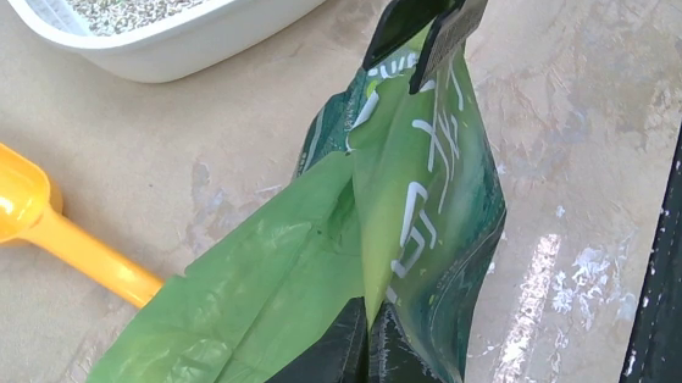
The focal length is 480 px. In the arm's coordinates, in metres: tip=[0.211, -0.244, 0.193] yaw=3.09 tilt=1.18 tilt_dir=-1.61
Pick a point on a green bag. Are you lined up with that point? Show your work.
Green bag: pixel (392, 211)
Going straight down, the gripper lands at: (371, 311)
Error right in the image ≈ 0.007 m
Error up in the image ≈ 0.027 m
Image right, in the arm's axes = (cos(yaw), sin(yaw)) = (cos(3.09), sin(3.09)) = (-0.999, 0.052)
Image up, in the arm's axes = (-sin(yaw), cos(yaw)) = (-0.052, -0.999)
Move = error right · image right + error up · image up = 0.007 · (-0.999, 0.052) + 0.027 · (-0.052, -0.999) = (-0.008, -0.027) m
Goal = tip + move = (0.211, -0.244) + (-0.008, -0.027) = (0.203, -0.271) m
Length of the move = √((-0.008)² + (-0.027)²) = 0.028 m
Lined up (within 0.02 m)? 0.028 ≥ 0.02, so no
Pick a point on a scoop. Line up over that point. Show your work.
Scoop: pixel (31, 199)
Going straight down, the gripper lands at: (371, 311)
Error right in the image ≈ -0.232 m
Error up in the image ≈ 0.095 m
Image right, in the arm's axes = (cos(yaw), sin(yaw)) = (cos(3.09), sin(3.09)) = (-0.999, 0.052)
Image up, in the arm's axes = (-sin(yaw), cos(yaw)) = (-0.052, -0.999)
Move = error right · image right + error up · image up = -0.232 · (-0.999, 0.052) + 0.095 · (-0.052, -0.999) = (0.227, -0.107) m
Goal = tip + move = (0.211, -0.244) + (0.227, -0.107) = (0.438, -0.351) m
Length of the move = √(0.227² + (-0.107)²) = 0.251 m
Lined up before moving (within 0.02 m)? 0.251 ≥ 0.02, so no
